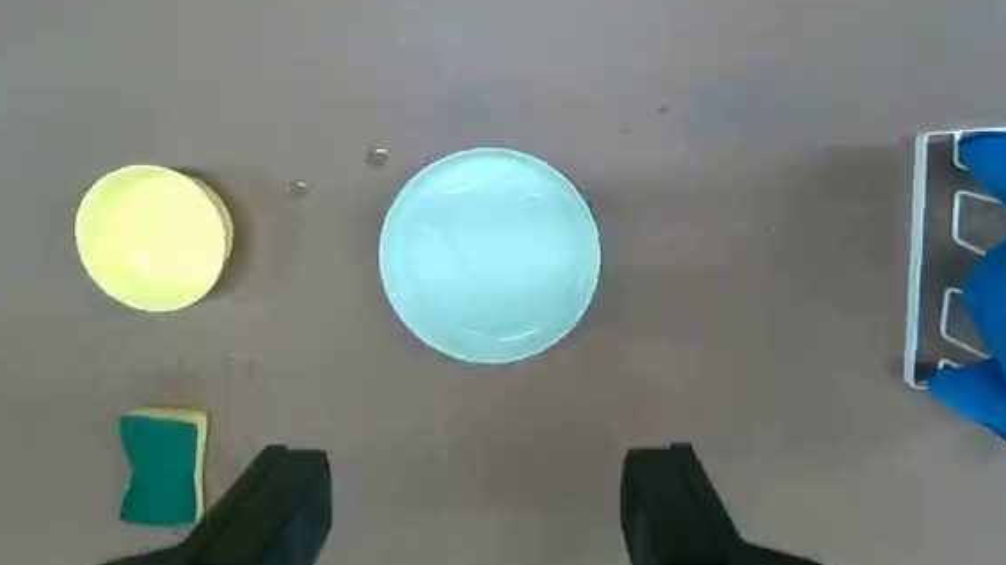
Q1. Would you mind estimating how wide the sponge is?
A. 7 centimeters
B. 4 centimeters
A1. A. 7 centimeters

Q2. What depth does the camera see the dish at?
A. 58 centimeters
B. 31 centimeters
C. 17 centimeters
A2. A. 58 centimeters

